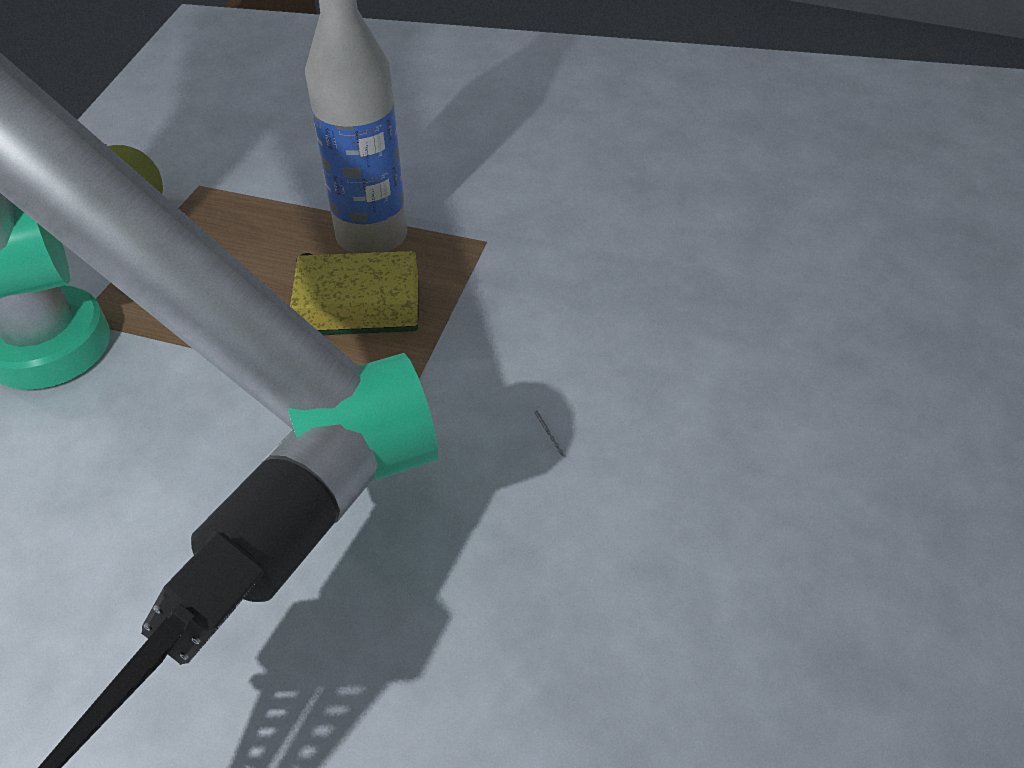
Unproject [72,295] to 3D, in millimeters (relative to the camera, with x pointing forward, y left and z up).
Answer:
(791, 406, 82)

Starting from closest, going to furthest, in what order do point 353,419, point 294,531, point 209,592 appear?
point 209,592
point 294,531
point 353,419

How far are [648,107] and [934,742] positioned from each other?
0.789m

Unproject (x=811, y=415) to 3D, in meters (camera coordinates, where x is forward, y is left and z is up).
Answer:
(0.748, -0.262, -0.028)

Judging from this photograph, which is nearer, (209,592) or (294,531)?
(209,592)

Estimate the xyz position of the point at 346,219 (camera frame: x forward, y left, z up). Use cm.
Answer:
(85.5, 16.5, 16.4)

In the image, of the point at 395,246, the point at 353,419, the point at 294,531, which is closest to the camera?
the point at 294,531

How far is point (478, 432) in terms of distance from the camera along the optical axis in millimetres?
733

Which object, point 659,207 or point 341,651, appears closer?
point 341,651

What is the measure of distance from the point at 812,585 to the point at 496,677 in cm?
24.5

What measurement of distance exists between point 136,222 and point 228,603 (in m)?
0.232

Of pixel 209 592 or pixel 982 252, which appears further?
pixel 982 252

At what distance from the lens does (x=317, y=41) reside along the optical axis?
29.05 inches

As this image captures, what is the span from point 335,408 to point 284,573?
11.3 cm

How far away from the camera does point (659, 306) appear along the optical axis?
33.01 inches

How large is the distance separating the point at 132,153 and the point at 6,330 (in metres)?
0.247

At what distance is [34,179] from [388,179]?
383 millimetres

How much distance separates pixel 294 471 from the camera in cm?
53.5

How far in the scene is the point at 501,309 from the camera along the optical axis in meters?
0.834

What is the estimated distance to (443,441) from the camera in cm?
72.6

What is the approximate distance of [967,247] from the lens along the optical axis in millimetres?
901

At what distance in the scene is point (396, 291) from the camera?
0.791 metres

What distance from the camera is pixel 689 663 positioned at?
0.598 m
